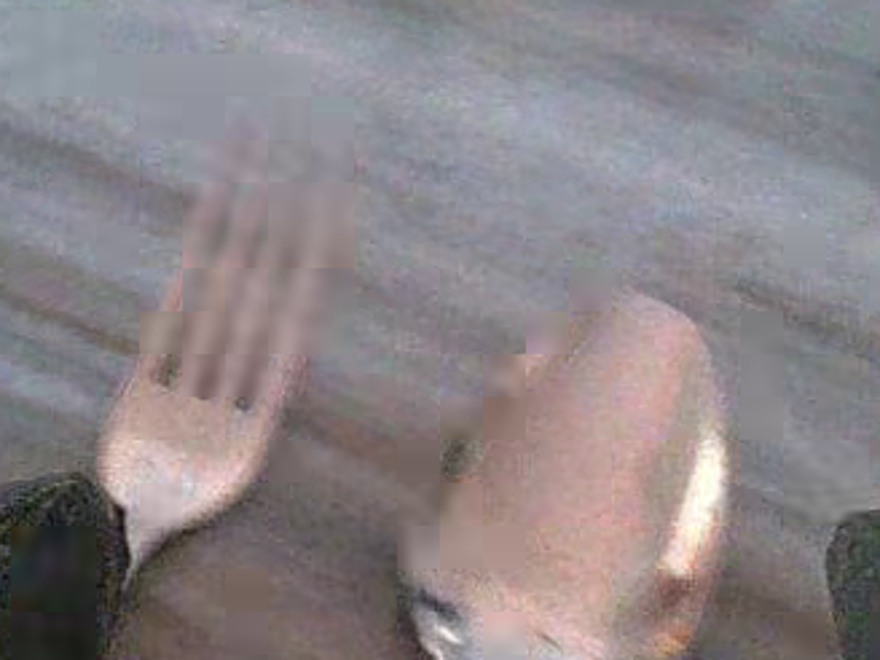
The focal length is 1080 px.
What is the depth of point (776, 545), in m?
0.167
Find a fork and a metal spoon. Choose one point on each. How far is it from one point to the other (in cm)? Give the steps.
Fork: at (197, 414), depth ≈ 16.2 cm
Metal spoon: at (559, 575), depth ≈ 13.9 cm
Gap across the image ≈ 5.5 cm
Depth gap = 16.2 − 13.9 = 2.3 cm
Total distance = √(gap across the image² + depth gap²) = √(5.5² + 2.3²) = 6.0 cm
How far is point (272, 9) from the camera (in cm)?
25.4
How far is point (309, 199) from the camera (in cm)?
20.7
